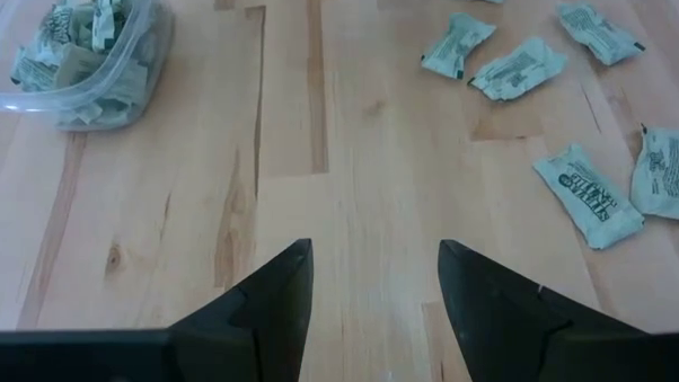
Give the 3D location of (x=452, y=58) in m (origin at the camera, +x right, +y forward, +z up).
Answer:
(0.075, 0.239, 0.088)

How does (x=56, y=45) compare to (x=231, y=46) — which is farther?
(x=231, y=46)

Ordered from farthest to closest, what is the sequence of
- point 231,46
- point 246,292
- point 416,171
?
point 231,46 → point 416,171 → point 246,292

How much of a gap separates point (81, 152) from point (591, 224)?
313mm

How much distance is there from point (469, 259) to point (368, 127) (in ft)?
0.507

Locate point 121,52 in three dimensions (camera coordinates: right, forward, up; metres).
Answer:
(-0.133, 0.223, 0.085)

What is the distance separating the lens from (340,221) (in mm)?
207

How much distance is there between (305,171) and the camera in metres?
0.223

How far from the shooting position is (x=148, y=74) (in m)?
0.255

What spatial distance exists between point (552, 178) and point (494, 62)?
0.290ft

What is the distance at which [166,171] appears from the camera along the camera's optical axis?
23.2cm

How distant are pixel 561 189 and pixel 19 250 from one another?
1.037 ft

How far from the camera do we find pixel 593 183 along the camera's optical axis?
19.8cm

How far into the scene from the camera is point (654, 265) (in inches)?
7.13

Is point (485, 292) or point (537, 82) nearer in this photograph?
point (485, 292)

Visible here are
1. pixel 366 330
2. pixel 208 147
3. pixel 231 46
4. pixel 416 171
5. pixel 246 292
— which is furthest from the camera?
pixel 231 46

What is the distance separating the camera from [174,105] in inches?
9.99

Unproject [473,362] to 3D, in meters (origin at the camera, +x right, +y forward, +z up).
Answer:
(0.031, 0.084, -0.040)

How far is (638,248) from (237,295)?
209 millimetres

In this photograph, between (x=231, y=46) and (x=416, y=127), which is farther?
(x=231, y=46)

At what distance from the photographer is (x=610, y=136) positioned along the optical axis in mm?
213

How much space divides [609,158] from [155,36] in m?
0.303

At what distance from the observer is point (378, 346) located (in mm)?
178
